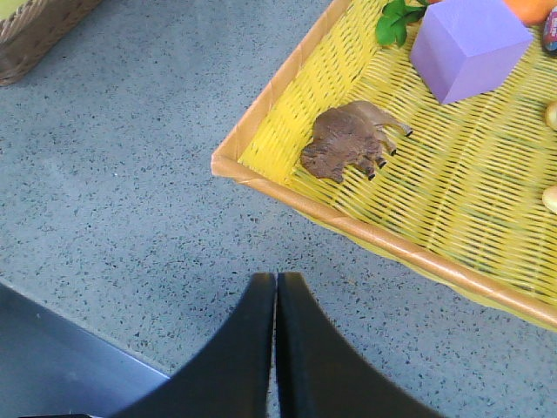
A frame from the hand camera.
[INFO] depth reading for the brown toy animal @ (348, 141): 312 mm
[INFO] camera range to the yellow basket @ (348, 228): 241 mm
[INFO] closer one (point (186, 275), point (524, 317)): Point (524, 317)
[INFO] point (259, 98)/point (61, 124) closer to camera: Point (259, 98)
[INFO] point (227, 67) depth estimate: 393 mm
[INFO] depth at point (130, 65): 390 mm
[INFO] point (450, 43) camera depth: 335 mm
